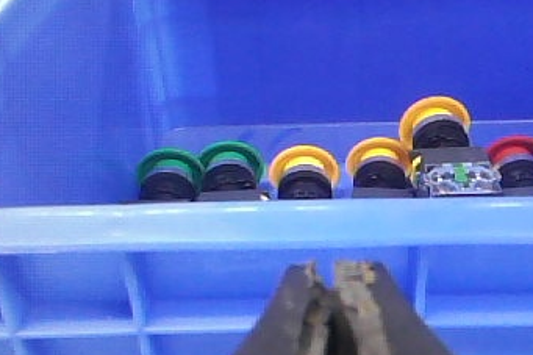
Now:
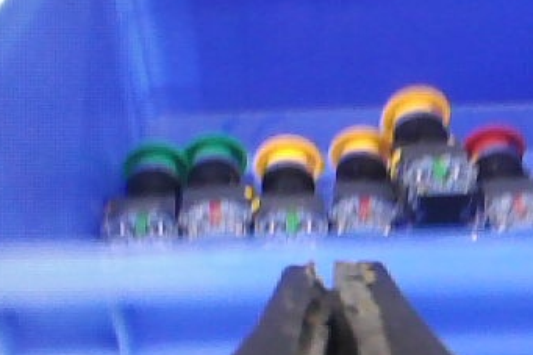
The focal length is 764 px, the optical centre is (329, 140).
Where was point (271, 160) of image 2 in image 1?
[287, 165]
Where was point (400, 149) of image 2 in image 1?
[420, 154]
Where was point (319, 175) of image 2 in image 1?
[337, 182]
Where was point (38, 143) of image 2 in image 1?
[52, 135]
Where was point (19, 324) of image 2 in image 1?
[28, 288]
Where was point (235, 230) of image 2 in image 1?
hidden
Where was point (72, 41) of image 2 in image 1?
[90, 39]
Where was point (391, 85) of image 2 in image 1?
[409, 97]
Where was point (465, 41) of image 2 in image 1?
[484, 52]
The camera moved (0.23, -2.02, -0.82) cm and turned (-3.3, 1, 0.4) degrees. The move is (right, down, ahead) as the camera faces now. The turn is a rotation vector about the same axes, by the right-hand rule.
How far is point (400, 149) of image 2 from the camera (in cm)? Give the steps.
In image 1: (420, 154)
Lens distortion: small
With the camera's turn undone = (420, 154) rotated by (3.3, -1, -0.4) degrees = (406, 109)
Disparity in y = 109 - 149 = -40 px
Pixels from centre = 109 - 140 = -31 px
Depth = (focal length * move down - pixels from centre * move ahead) / disparity = (764 * (-2.02) - (-31) * (-0.82)) / (-40) = (-1543.28 - 25.42) / (-40) = -1568.7 / (-40) = 39.2 cm
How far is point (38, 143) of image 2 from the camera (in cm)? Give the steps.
In image 1: (52, 135)
Lens distortion: small
With the camera's turn undone = (52, 135) rotated by (3.3, -1, -0.4) degrees = (36, 93)
Disparity in y = 93 - 143 = -50 px
Pixels from centre = 93 - 140 = -47 px
Depth = (focal length * move down - pixels from centre * move ahead) / disparity = (764 * (-2.02) - (-47) * (-0.82)) / (-50) = (-1543.28 - 38.54) / (-50) = -1581.82 / (-50) = 31.6 cm
